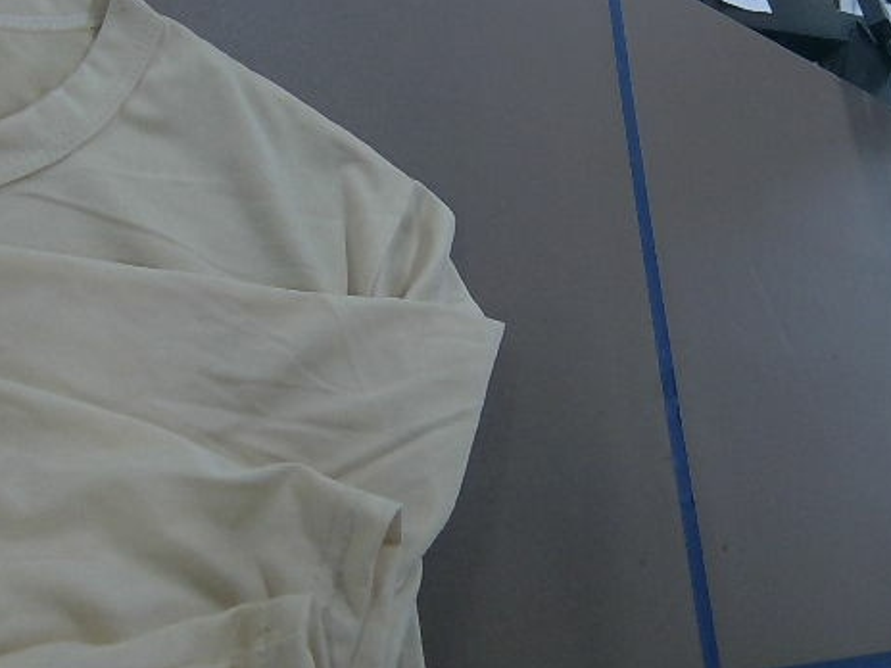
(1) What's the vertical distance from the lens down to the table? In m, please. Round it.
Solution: ~0.28 m
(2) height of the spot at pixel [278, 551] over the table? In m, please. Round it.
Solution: ~0.02 m
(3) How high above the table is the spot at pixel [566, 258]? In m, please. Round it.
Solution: ~0.00 m
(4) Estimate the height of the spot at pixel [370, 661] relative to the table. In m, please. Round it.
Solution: ~0.03 m
